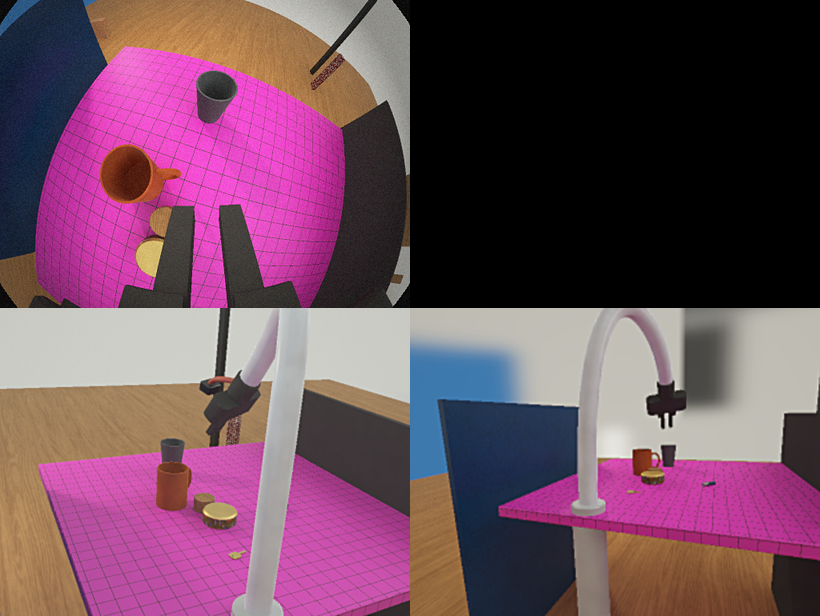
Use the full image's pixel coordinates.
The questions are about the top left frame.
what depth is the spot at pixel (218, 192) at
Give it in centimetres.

29.4 centimetres

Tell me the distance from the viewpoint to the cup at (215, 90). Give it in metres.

0.297 metres

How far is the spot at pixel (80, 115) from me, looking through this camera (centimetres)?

29.6 centimetres

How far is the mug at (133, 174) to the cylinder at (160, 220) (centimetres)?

10.7 centimetres

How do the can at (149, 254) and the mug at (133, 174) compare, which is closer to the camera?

The can

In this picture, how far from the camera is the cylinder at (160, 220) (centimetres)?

23.3 centimetres

